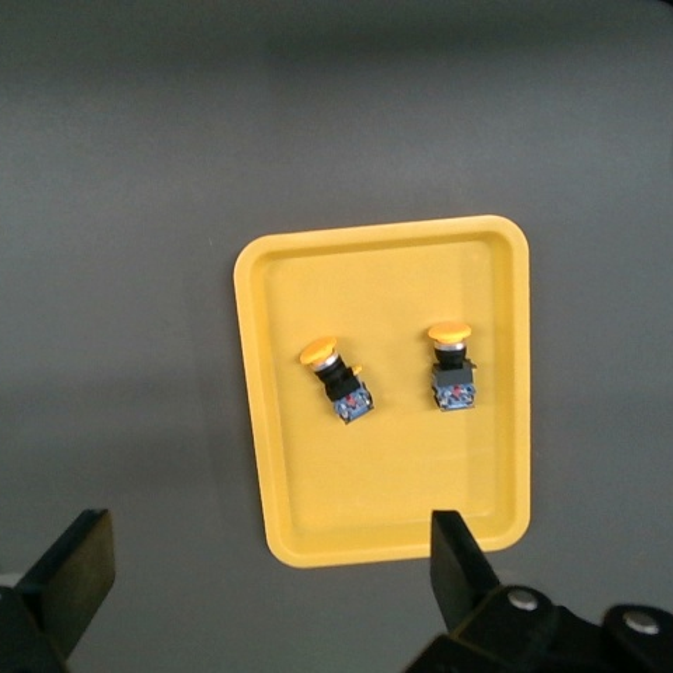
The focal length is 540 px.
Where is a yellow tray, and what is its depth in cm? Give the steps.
Location: (351, 491)
Edges: (250, 404), (529, 379)
Span in pixels = √((529 - 250)² + (404 - 379)²) = 280 px
Physical span ≈ 26.8 cm
Distance = focal length · physical span / span in pixels = 540 · 26.8 / 280 = 51.7 cm
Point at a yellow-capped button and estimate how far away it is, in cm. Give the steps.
Location: (443, 332)
Edges: (428, 332), (470, 332)
Span in pixels = 470 - 428 = 42 px
Physical span ≈ 3.8 cm
Distance = focal length · physical span / span in pixels = 540 · 3.8 / 42 = 48.9 cm
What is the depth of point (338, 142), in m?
0.495
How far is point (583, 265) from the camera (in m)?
0.518
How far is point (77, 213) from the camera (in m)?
0.510
